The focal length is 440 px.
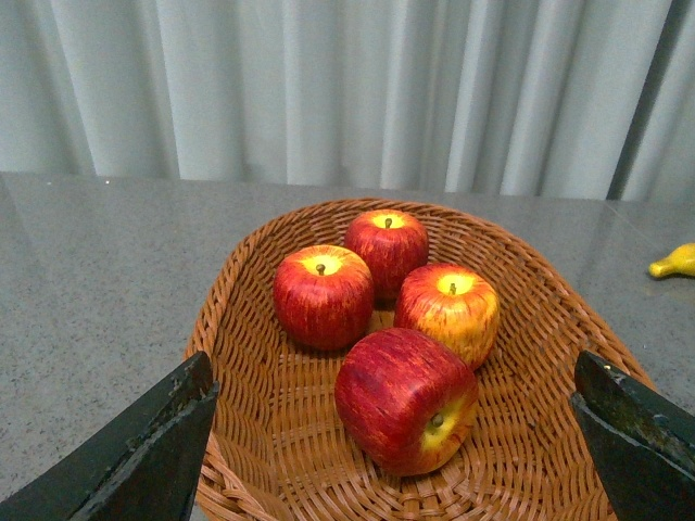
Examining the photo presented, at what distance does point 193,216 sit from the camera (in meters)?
0.539

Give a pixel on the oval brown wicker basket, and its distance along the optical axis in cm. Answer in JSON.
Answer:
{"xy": [238, 358], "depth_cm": 26.0}

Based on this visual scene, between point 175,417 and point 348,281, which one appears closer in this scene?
point 175,417

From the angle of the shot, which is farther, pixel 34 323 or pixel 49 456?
pixel 34 323

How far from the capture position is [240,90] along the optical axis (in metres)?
0.633

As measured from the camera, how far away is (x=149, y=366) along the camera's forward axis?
311 mm

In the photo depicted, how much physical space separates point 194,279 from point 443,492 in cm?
29.3

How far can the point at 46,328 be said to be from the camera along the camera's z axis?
0.345 m

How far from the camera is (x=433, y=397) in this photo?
0.198m

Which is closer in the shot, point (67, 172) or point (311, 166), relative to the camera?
point (311, 166)

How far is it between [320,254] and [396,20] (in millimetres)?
392

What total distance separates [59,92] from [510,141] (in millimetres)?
677

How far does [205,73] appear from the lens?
58.3cm

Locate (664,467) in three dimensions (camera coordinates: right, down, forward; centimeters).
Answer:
(5.5, 3.5, 7.5)

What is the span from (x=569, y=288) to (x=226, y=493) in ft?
0.811

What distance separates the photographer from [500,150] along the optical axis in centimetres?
64.8

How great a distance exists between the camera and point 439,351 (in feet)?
0.706

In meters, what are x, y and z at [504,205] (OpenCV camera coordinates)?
(0.222, -0.087, 0.612)
